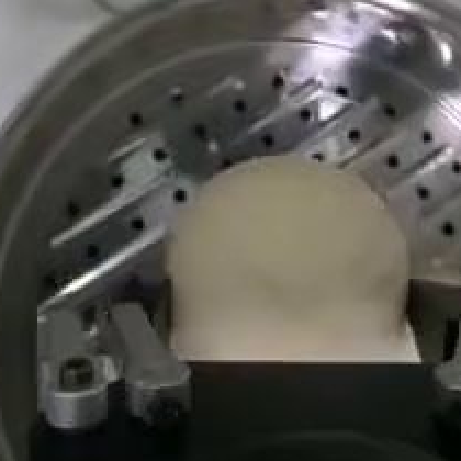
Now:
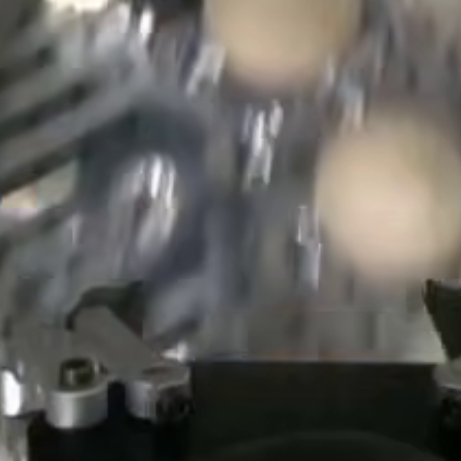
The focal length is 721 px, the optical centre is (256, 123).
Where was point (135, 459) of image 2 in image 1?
on the gripper
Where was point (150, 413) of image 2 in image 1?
on the gripper
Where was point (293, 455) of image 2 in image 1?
on the gripper
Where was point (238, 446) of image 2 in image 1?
on the gripper
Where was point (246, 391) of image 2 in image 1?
on the gripper
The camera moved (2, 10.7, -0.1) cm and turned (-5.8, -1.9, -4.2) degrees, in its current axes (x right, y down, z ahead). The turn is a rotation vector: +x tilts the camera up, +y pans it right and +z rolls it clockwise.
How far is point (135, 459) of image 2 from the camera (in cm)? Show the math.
In image 1: it moves with the camera, so can't triangulate
Estimated depth ≈ 13.3 cm
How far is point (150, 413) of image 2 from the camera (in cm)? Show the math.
In image 1: it moves with the camera, so can't triangulate
Estimated depth ≈ 14.4 cm
